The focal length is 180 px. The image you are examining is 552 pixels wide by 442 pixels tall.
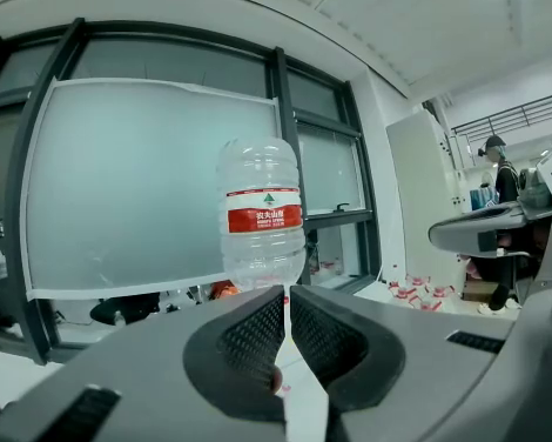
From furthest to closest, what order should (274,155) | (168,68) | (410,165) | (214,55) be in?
(410,165), (214,55), (168,68), (274,155)

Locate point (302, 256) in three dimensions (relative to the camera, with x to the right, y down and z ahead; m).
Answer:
(0.072, 0.100, 0.485)

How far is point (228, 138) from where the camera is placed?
3.254 ft

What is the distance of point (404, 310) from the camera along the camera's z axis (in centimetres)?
7.0

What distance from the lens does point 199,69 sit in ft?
3.085

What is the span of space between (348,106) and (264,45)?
3.484 feet

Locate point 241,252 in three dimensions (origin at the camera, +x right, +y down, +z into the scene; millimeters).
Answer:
(-83, 75, 423)

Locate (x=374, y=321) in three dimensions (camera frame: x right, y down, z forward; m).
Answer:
(0.041, 0.044, 0.066)

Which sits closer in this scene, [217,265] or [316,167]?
[217,265]

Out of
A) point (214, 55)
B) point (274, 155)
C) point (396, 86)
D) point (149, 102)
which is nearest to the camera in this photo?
point (274, 155)

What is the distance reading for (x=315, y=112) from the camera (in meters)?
1.424

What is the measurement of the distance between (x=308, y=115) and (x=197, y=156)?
2.873ft

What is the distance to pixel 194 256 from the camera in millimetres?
905

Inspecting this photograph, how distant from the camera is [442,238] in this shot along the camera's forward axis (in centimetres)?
13.6

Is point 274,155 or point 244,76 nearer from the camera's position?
point 274,155

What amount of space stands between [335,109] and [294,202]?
1688mm

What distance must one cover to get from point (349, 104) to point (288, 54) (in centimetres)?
83.0

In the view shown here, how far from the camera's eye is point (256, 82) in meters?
1.165

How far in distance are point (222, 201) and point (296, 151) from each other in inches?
33.98

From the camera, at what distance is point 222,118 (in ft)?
3.193

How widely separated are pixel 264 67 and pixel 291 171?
140.7 centimetres

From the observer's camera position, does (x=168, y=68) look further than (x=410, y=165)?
No

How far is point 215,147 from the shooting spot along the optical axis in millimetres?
955
